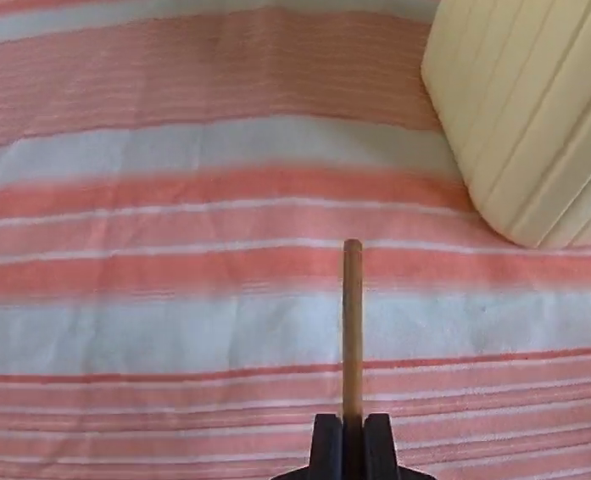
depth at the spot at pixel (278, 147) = 218 mm
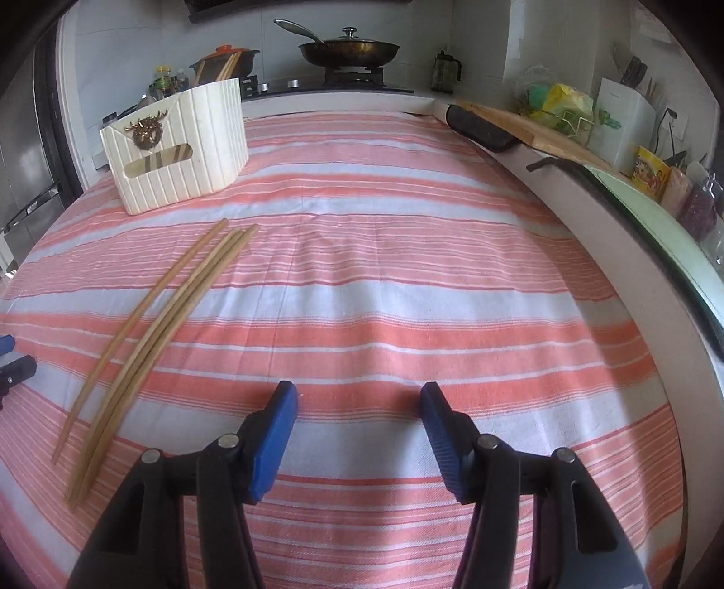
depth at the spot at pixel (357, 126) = 429 mm
